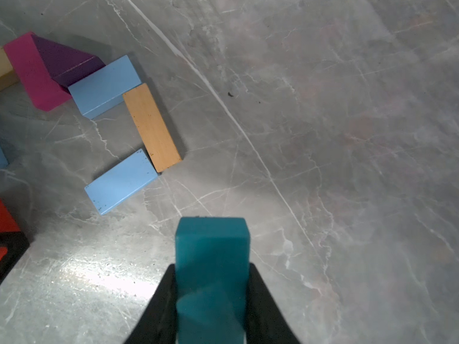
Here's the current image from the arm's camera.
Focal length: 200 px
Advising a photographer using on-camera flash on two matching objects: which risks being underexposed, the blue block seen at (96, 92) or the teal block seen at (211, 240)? the blue block
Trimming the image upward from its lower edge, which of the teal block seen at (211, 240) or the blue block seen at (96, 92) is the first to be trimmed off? the teal block
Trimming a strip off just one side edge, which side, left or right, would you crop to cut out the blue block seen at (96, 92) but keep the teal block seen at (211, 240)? left
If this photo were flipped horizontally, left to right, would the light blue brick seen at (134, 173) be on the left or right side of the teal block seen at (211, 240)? right
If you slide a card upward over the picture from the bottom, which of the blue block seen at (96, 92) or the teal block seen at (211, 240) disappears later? the blue block
